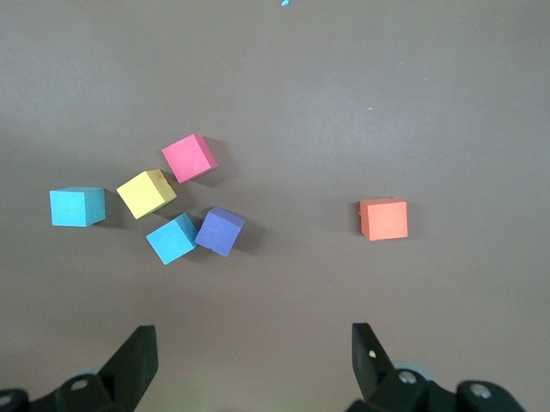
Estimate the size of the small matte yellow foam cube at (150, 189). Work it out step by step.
Physical size ≈ 7.7 cm
Endpoints: (127, 205), (166, 180)
Apparent size = √((166 − 127)² + (205 − 180)²) = 46 px
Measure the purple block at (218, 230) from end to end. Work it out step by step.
Physical size ≈ 6.9 cm
Endpoints: (210, 248), (228, 212)
Apparent size = √((228 − 210)² + (248 − 212)²) = 40 px
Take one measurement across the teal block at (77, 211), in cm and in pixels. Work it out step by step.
Physical size ≈ 6.5 cm
Endpoints: (77, 187), (77, 226)
Apparent size = 226 − 187 = 39 px
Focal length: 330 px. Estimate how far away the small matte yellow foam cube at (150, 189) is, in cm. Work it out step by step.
Depth = focal length × physical size ÷ apparent size = 330 × 7.7 ÷ 46 = 55.2 cm
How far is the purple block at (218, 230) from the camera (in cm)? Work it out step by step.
Depth = focal length × physical size ÷ apparent size = 330 × 6.9 ÷ 40 = 56.9 cm
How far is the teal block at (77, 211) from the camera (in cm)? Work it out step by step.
Depth = focal length × physical size ÷ apparent size = 330 × 6.5 ÷ 39 = 55.0 cm
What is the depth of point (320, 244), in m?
0.604
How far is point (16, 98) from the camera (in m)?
0.580
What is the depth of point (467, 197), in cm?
57.9
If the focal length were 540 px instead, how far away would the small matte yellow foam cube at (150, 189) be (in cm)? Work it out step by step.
Depth = focal length × physical size ÷ apparent size = 540 × 7.7 ÷ 46 = 90.4 cm
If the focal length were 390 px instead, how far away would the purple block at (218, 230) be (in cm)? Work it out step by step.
Depth = focal length × physical size ÷ apparent size = 390 × 6.9 ÷ 40 = 67.3 cm
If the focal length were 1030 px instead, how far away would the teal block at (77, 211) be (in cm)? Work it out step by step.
Depth = focal length × physical size ÷ apparent size = 1030 × 6.5 ÷ 39 = 171.7 cm
